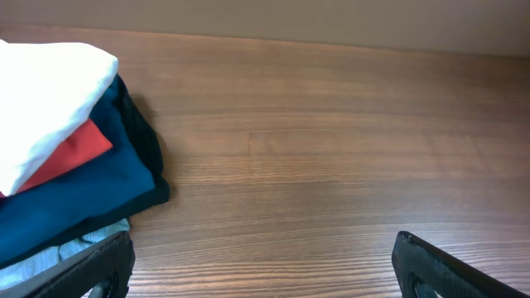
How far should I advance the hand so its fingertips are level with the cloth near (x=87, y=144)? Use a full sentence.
To be level with the cloth near (x=87, y=144), the gripper must still advance 18.2 cm.

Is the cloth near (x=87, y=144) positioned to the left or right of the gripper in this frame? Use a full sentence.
In this image, the cloth near (x=87, y=144) sits on the gripper's left.

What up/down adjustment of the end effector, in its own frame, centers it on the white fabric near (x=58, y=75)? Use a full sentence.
For the arm to point straight at the white fabric near (x=58, y=75), its up/down shift in the end effector's frame is 2.1 cm up.

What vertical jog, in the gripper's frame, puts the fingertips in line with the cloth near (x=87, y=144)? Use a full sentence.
For the arm to point straight at the cloth near (x=87, y=144), its up/down shift in the gripper frame is 4.6 cm down.

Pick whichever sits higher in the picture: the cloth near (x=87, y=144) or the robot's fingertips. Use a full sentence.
In the picture, the cloth near (x=87, y=144) appears higher than the robot's fingertips.

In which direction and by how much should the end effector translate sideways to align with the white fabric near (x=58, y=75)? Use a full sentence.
In the left-right direction, the white fabric near (x=58, y=75) is displaced from the claw by 21.0 cm left.

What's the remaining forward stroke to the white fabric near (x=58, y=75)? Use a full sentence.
The white fabric near (x=58, y=75) lies ahead of the gripper tips, along the gripper axis, by 20.4 cm.

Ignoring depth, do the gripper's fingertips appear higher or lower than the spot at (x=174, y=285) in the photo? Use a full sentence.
In the photo, the gripper's fingertips appear higher than the spot at (x=174, y=285).

